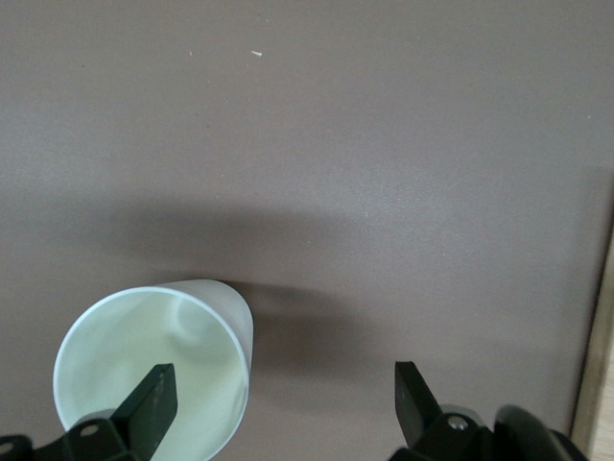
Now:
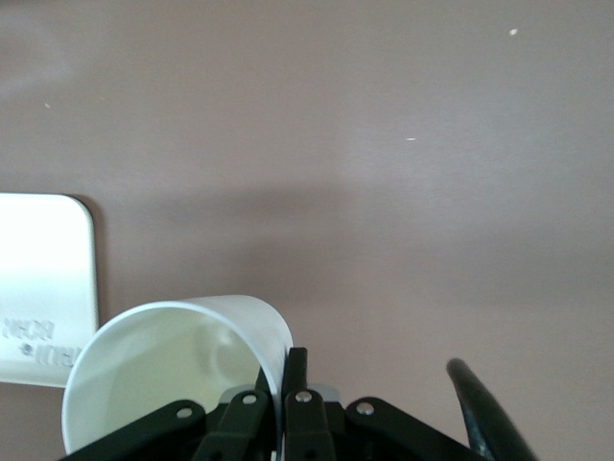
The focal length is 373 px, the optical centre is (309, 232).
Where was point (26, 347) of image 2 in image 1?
out of view
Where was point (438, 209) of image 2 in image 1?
[275, 172]
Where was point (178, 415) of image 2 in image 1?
on the gripper
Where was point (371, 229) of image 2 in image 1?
[164, 180]
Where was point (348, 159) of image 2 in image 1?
[151, 59]
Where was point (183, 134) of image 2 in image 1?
out of view
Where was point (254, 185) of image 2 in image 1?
out of view
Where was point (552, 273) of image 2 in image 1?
[426, 311]
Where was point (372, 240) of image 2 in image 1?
[161, 199]
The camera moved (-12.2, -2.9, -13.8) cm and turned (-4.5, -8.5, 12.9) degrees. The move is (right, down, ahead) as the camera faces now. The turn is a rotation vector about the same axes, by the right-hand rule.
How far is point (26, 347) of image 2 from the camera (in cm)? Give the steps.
In image 1: out of view, so can't triangulate
Depth ≈ 43.5 cm
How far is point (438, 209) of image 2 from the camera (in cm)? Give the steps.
In image 1: (275, 172)
Lens distortion: small
Without the rotation = (275, 172) rotated by (4.5, 8.5, -12.9) degrees = (314, 145)
Parallax in x = 314 - 438 = -124 px
Pixels from centre = 314 - 309 = 5 px
Depth = (focal length · move right - pixels from centre · move ahead) / parallax = (373 · (-12.2) - 5 · (-13.8)) / (-124) = (-4550.6 - (-69)) / (-124) = -4481.6 / (-124) = 36.1 cm
